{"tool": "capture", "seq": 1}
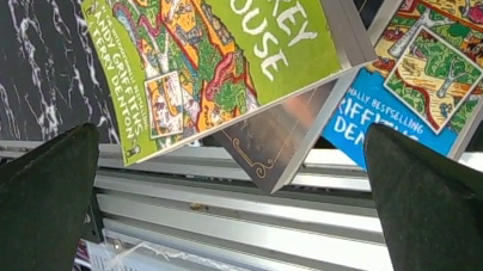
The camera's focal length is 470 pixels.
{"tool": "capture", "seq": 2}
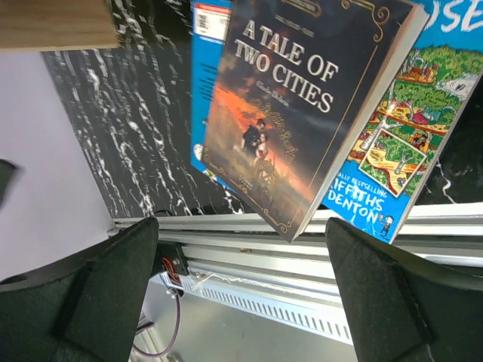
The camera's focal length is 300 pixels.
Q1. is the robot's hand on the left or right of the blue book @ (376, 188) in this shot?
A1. left

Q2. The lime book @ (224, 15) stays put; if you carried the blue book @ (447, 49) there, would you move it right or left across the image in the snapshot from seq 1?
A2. left

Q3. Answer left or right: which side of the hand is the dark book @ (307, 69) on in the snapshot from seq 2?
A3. right

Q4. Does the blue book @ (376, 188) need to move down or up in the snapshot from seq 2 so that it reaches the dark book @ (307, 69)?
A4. up

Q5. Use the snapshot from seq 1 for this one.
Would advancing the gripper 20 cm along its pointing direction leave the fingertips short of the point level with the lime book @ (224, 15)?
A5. no

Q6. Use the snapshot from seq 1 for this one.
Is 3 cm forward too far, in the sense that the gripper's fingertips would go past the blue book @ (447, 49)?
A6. no

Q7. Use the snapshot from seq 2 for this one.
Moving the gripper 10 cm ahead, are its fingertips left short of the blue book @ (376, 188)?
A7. no

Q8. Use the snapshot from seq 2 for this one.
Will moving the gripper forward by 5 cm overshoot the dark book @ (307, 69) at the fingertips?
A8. no

